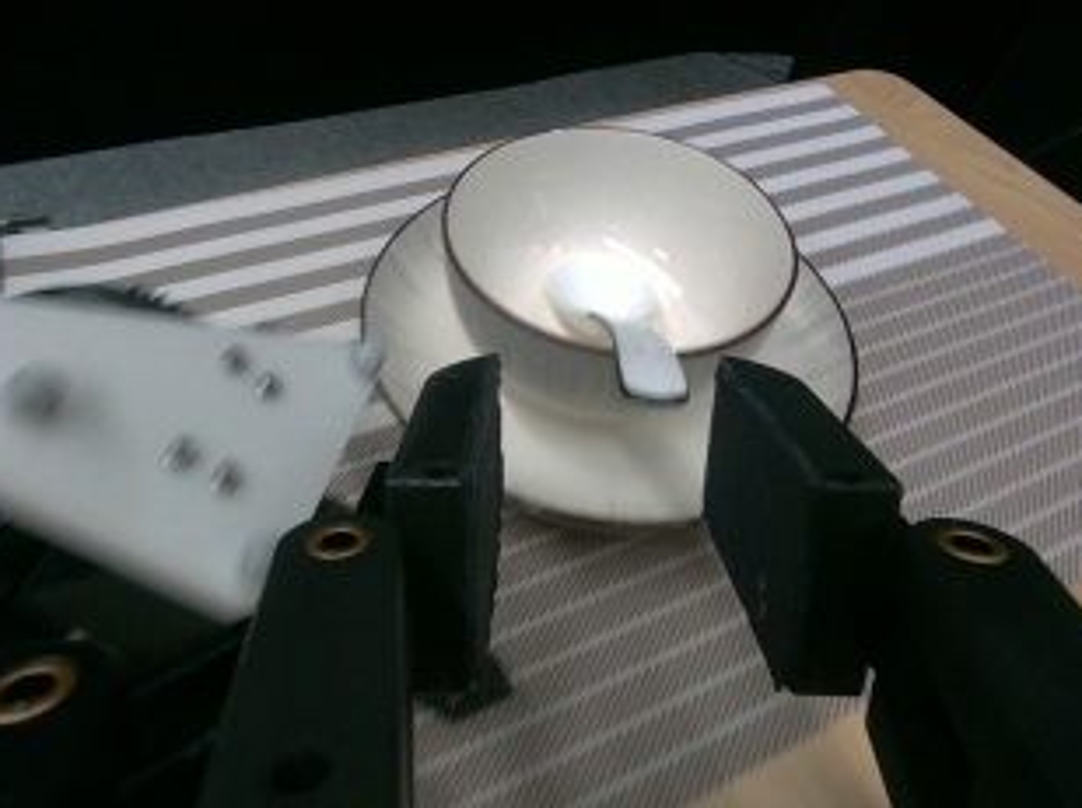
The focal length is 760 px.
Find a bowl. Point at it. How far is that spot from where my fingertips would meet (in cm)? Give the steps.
Where the fingertips would meet: pixel (591, 431), depth: about 11.2 cm
Bowl: pixel (618, 239), depth: about 29.5 cm
Ahead = object depth - fingertip depth = 29.5 - 11.2 = 18.3 cm
Right of the fingertips: about 2.5 cm
Down from the fingertips: about -6.4 cm
Straight-line distance = sqrt(ahead^2 + right^2 + down^2) = sqrt(18.3^2 + 2.5^2 + (-6.4)^2) = 19.5 cm
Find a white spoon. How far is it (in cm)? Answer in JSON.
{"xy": [600, 292], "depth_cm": 28.6}
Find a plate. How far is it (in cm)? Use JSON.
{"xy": [600, 470], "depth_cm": 26.5}
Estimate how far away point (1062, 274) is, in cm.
36.9
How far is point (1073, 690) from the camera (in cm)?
5.3
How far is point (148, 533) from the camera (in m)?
0.098
